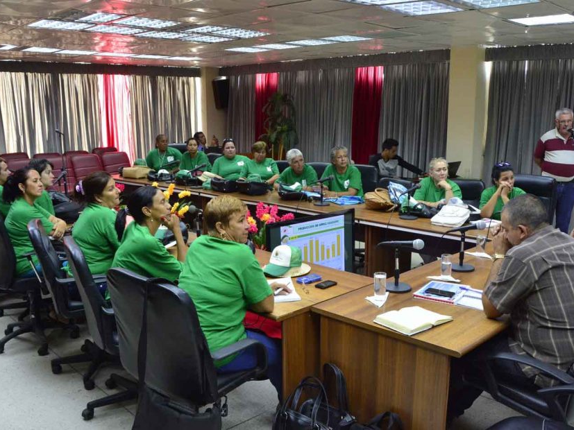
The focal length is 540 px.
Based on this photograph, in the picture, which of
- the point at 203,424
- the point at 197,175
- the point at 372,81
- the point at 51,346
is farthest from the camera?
the point at 372,81

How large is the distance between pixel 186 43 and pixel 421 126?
13.0 feet

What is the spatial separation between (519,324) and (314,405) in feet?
2.90

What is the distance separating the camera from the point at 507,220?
2.21 meters

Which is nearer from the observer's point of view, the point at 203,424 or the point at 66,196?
the point at 203,424

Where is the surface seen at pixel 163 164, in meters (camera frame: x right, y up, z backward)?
(-1.81, 0.75, -7.89)

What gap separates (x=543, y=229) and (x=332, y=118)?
8.16m

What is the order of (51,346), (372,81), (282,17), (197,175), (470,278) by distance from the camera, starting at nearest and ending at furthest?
(470,278), (51,346), (282,17), (197,175), (372,81)

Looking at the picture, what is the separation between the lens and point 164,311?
75.3 inches

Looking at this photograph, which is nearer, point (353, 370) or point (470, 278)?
point (353, 370)

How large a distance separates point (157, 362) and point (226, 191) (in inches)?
151

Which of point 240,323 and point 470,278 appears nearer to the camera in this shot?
point 240,323

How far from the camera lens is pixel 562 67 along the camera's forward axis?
7.21 m

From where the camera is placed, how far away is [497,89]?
25.2 ft

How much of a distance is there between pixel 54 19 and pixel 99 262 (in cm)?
310

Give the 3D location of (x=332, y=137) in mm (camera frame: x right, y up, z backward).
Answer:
(864, 1457, -10058)

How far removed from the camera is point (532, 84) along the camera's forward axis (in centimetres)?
746

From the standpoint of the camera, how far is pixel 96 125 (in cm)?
1105

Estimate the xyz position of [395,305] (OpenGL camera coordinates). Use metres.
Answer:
(0.48, -0.40, -2.37)

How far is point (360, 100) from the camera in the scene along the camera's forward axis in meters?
9.53

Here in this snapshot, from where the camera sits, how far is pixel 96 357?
3193mm

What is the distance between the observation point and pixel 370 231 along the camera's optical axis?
4.37 meters

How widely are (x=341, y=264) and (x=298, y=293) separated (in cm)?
68
